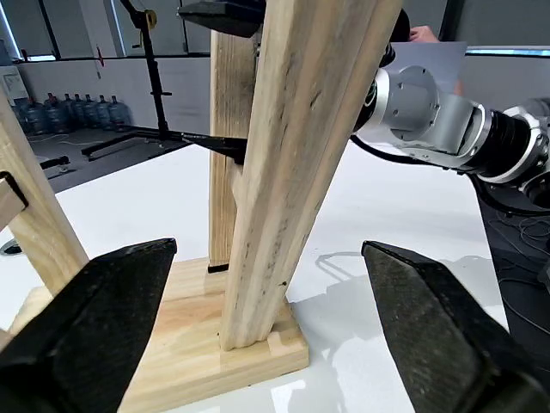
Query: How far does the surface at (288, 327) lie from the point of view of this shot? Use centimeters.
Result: 23.3
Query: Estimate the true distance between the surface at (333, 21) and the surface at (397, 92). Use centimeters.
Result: 15.5
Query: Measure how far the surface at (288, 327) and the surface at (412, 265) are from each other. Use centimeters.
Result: 18.3
